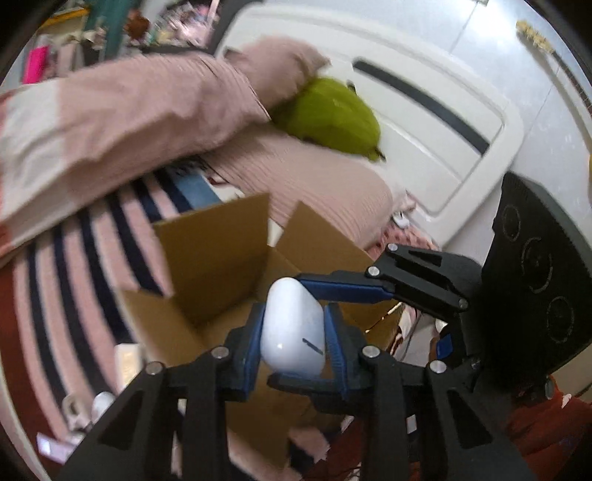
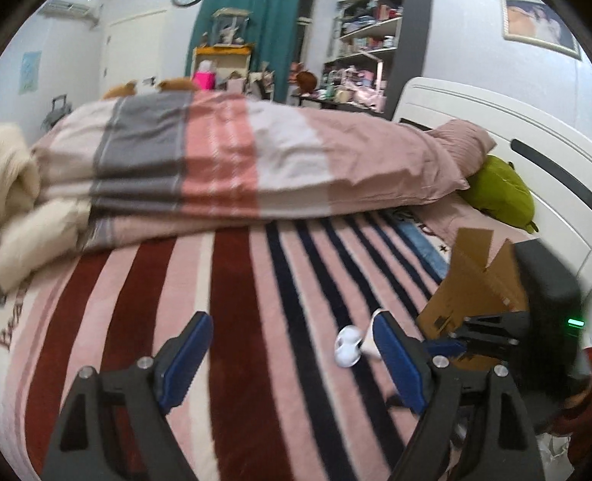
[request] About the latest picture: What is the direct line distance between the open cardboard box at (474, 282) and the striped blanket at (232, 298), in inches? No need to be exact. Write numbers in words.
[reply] Thirteen inches
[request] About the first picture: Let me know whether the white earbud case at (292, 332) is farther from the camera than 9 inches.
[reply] No
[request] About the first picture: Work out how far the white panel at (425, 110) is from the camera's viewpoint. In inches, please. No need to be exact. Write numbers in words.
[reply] Twenty-one inches
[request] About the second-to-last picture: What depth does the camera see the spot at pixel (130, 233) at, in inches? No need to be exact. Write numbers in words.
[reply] Thirteen inches
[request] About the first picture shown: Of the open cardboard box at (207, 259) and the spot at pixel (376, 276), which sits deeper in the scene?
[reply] The open cardboard box at (207, 259)
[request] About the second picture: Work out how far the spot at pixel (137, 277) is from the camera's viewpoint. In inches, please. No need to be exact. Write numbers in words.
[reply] Thirteen inches
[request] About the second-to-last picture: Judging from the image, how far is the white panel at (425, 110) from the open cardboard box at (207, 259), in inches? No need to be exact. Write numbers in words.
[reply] Twenty-nine inches
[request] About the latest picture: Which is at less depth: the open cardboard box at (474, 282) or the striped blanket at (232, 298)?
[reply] The open cardboard box
